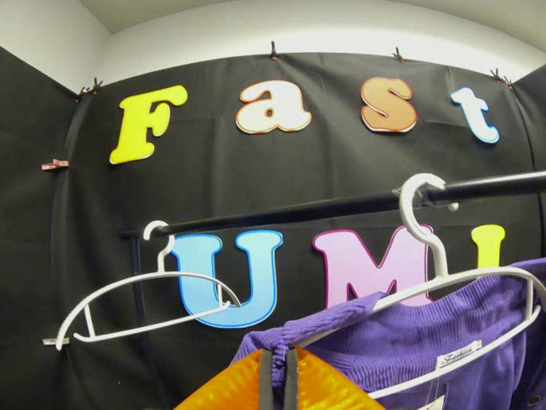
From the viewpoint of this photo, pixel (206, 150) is 31.5 in away.
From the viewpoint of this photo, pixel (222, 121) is 32.3 in away.
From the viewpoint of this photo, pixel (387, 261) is 26.4 in away.
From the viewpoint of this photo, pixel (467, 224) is 26.8 in away.
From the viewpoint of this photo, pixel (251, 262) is 28.1 in away.
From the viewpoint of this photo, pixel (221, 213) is 30.0 in away.
